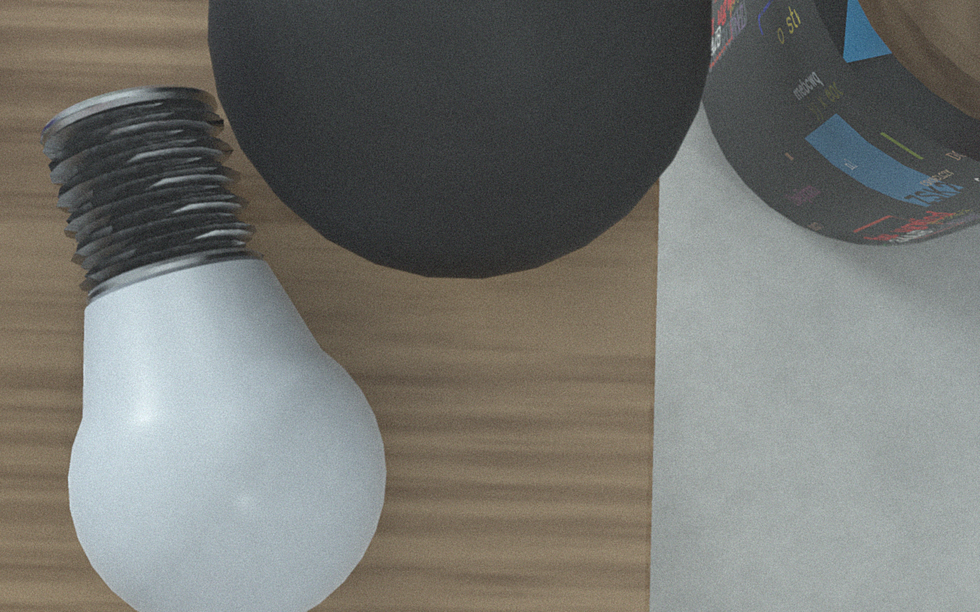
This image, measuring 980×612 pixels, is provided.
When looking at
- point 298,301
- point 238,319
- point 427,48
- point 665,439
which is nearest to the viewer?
point 427,48

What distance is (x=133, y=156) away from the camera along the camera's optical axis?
0.149 metres

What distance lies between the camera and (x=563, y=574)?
0.585 feet

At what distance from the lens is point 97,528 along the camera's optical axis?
0.141 metres

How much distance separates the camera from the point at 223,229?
0.156 metres

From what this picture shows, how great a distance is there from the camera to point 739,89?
23.2cm

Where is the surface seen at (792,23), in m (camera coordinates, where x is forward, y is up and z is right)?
(0.193, 0.049, 0.052)

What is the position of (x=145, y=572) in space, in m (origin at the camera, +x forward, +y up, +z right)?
(0.139, -0.033, -0.043)

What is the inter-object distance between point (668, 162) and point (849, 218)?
0.107 meters

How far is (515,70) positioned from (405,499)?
83 mm

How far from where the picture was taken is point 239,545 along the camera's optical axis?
0.452 feet

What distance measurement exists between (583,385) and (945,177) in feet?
0.239

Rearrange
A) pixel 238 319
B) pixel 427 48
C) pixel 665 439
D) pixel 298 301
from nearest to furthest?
pixel 427 48, pixel 238 319, pixel 298 301, pixel 665 439

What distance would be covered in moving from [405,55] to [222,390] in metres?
0.049

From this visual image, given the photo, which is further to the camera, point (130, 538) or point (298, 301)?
point (298, 301)

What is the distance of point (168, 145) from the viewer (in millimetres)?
152

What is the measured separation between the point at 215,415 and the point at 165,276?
0.021 m

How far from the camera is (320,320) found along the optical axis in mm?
181

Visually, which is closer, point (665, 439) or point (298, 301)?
point (298, 301)

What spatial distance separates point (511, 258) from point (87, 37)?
90 millimetres

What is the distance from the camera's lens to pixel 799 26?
0.190 metres

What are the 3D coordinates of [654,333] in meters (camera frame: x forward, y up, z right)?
(0.183, -0.004, 0.027)

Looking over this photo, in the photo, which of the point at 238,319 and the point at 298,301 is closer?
the point at 238,319
